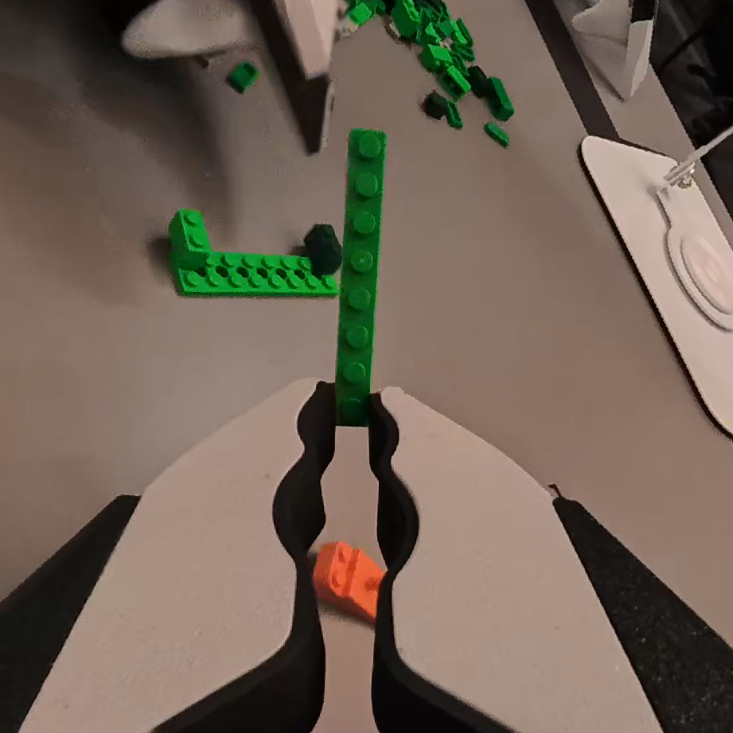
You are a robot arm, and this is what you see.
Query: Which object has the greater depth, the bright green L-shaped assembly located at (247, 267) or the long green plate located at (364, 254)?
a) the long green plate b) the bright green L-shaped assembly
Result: b) the bright green L-shaped assembly
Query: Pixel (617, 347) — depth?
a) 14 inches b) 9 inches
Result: a) 14 inches
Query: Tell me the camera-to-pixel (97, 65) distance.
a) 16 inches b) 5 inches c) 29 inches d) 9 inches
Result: d) 9 inches
